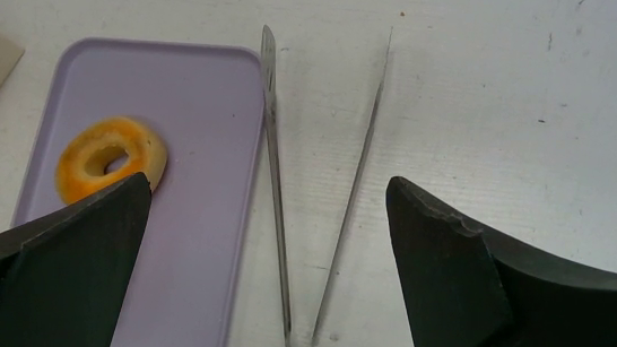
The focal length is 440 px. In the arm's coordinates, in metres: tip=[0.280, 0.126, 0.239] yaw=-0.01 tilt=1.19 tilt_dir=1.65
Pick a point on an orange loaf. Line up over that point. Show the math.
Orange loaf: pixel (118, 137)
Going straight down, the gripper lands at: (335, 235)
Offset right in the picture: about -0.178 m
Offset up in the picture: about 0.080 m
Picture right, in the arm's axes = (cos(yaw), sin(yaw)) = (cos(-0.01), sin(-0.01)) = (1.000, -0.010)
Picture up, in the arm's axes = (-sin(yaw), cos(yaw)) = (0.010, 1.000)
Move = offset right * picture right + offset up * picture up = -0.178 * (1.000, -0.010) + 0.080 * (0.010, 1.000) = (-0.177, 0.082) m
Target = tip + move = (0.280, 0.126) + (-0.177, 0.082) = (0.103, 0.208) m
Distance to move = sqrt((-0.177)^2 + 0.082^2) = 0.195 m
Lined up before the move (within 0.02 m)? 0.195 >= 0.02, so no
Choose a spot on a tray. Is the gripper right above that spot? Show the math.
Tray: pixel (198, 94)
Going straight down, the gripper lands at: (335, 235)
Offset right in the picture: about -0.122 m
Offset up in the picture: about 0.129 m
Picture right, in the arm's axes = (cos(yaw), sin(yaw)) = (cos(-0.01), sin(-0.01)) = (1.000, -0.010)
Picture up, in the arm's axes = (-sin(yaw), cos(yaw)) = (0.010, 1.000)
Move = offset right * picture right + offset up * picture up = -0.122 * (1.000, -0.010) + 0.129 * (0.010, 1.000) = (-0.121, 0.130) m
Target = tip + move = (0.280, 0.126) + (-0.121, 0.130) = (0.159, 0.256) m
Distance to move = sqrt((-0.121)^2 + 0.130^2) = 0.178 m
Lined up (within 0.02 m)? 0.178 >= 0.02, so no
